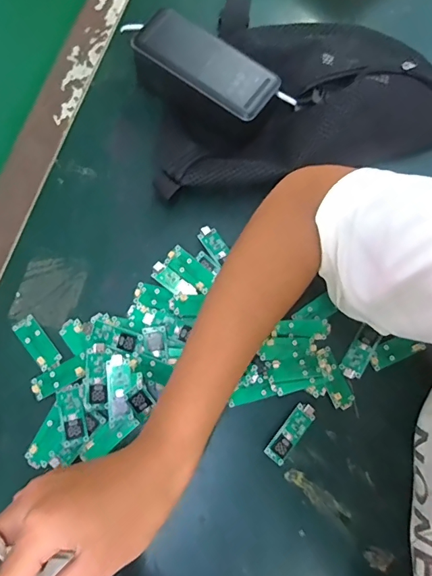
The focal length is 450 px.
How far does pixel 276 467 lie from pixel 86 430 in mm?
154

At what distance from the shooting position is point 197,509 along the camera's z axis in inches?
13.91

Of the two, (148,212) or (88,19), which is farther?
(88,19)

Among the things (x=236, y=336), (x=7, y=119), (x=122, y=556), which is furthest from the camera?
(x=7, y=119)

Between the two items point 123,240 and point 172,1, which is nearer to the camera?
point 123,240

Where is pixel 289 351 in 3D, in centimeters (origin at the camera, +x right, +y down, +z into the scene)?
(6.2, 5.3, 37.2)

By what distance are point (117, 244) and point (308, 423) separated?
22.4 cm

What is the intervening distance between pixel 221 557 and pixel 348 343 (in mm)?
197

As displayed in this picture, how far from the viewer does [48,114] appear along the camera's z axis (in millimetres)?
431

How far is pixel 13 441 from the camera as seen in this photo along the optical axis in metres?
0.36

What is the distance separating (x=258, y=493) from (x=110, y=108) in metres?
0.37

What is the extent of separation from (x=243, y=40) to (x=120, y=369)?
33.3 cm

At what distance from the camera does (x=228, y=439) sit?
1.202ft

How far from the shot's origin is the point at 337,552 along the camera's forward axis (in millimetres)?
340

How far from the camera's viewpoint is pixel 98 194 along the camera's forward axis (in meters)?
0.41

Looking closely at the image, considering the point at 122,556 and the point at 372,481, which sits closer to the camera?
the point at 122,556

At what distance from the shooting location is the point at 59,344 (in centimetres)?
37.5

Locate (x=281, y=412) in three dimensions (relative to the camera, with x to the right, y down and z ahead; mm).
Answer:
(54, 102, 365)

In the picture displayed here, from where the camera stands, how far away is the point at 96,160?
419mm

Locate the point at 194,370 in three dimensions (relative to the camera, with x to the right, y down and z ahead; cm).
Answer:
(-1.5, 5.8, 31.0)

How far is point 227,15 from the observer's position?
439 millimetres

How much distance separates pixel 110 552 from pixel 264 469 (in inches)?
5.86

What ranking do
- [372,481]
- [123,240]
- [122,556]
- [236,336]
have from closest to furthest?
1. [122,556]
2. [236,336]
3. [372,481]
4. [123,240]
